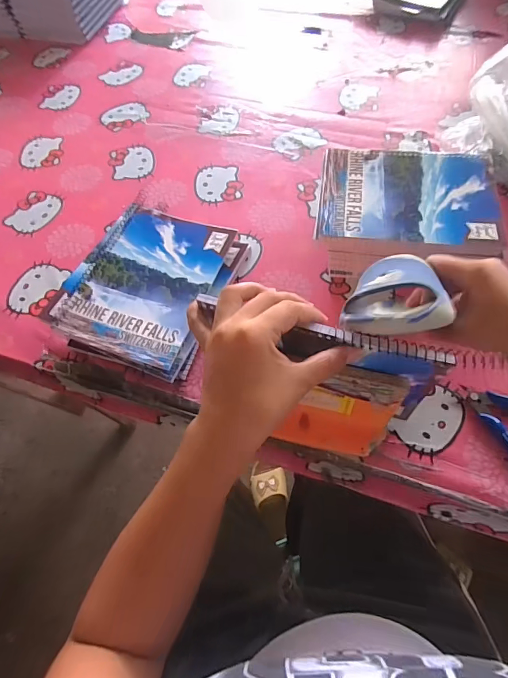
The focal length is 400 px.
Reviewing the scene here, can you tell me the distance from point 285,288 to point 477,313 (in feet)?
0.792

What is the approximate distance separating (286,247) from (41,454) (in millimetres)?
1274

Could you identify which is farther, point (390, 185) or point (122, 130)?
point (122, 130)

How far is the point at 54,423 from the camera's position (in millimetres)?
1444

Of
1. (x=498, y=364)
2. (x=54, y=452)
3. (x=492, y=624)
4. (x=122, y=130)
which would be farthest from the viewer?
(x=54, y=452)

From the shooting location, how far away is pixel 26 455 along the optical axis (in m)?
1.393

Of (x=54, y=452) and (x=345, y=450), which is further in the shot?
(x=54, y=452)

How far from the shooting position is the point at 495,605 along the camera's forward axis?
1038 millimetres

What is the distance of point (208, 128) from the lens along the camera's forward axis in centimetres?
66.2

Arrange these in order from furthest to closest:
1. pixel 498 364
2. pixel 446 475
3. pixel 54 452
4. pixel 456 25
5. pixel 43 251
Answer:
pixel 54 452 → pixel 456 25 → pixel 43 251 → pixel 498 364 → pixel 446 475

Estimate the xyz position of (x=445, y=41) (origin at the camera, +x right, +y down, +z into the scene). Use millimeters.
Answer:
(384, -596, 745)

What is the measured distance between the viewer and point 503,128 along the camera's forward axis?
51.2cm

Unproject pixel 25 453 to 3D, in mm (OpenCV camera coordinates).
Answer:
(-762, 377, 1394)

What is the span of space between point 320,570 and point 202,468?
380 millimetres

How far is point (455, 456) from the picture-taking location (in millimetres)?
391

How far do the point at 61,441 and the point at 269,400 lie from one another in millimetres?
1399

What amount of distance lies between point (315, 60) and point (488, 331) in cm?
68.9

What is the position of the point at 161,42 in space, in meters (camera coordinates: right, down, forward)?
(-0.194, -0.626, 0.811)

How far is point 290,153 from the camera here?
61.6 centimetres

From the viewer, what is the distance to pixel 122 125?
68.8 cm

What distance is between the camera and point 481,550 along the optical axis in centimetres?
108.6

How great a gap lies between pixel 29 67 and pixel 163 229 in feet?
2.004

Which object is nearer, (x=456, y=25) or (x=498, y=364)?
(x=498, y=364)
